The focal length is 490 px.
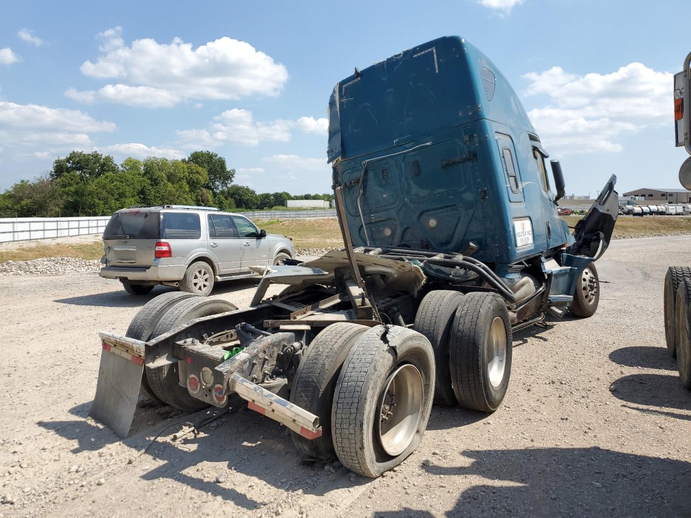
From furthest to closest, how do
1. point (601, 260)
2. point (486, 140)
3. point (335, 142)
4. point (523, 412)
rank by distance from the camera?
point (601, 260) > point (335, 142) > point (486, 140) > point (523, 412)

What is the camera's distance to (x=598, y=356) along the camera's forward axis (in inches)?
242

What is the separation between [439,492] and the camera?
124 inches

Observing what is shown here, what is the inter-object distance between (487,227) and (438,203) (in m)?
0.68

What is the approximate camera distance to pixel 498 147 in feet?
18.9

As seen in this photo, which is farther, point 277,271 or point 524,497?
point 277,271

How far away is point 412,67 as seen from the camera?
5.97 meters

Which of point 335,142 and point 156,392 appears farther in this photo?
point 335,142

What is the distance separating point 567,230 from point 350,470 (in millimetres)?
6485

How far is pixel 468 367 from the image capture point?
4215 millimetres

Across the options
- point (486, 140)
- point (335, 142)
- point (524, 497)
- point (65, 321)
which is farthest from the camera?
point (65, 321)

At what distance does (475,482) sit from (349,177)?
4.42 m

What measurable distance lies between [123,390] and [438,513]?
2.57 metres

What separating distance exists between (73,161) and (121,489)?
264 ft

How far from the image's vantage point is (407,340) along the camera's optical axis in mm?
3598

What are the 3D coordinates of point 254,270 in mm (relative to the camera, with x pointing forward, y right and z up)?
(5152, -952, -116)

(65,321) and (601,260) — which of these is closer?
(65,321)

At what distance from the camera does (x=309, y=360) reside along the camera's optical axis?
3.49 m

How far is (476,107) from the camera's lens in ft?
18.4

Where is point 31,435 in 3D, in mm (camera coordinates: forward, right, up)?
(3979, -2537, -1429)

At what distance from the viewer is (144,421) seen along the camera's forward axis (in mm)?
4266

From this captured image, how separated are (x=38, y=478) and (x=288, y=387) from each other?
178cm

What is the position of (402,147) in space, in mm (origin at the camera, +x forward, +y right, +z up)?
(6164, 713, 1396)
